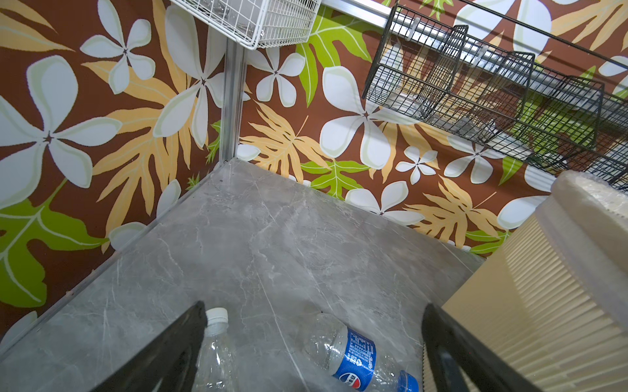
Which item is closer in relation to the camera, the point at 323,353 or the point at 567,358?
the point at 567,358

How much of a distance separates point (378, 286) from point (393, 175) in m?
0.276

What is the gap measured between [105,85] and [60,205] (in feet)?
0.476

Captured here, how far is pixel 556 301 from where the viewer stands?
19.6 cm

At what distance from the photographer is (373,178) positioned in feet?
1.970

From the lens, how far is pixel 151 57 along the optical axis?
31.0 centimetres

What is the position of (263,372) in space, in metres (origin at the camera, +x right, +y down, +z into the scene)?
(-0.064, 0.216, 0.283)

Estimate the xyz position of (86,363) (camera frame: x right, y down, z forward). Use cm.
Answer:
(-25.0, 17.5, 24.2)

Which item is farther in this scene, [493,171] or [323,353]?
[493,171]

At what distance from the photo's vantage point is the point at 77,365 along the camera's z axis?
0.785 ft

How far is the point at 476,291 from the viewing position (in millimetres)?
308

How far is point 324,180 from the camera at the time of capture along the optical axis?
2.082 feet

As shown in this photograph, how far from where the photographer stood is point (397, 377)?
0.927 feet

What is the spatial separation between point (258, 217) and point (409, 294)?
347 millimetres

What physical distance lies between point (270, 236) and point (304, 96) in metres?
0.317

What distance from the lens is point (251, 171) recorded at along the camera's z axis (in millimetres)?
594

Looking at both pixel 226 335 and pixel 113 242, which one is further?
pixel 113 242

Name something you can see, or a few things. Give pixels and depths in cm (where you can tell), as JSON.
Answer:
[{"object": "Pepsi bottle", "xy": [354, 363], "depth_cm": 27.5}, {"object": "clear white-capped bottle", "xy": [215, 350]}]
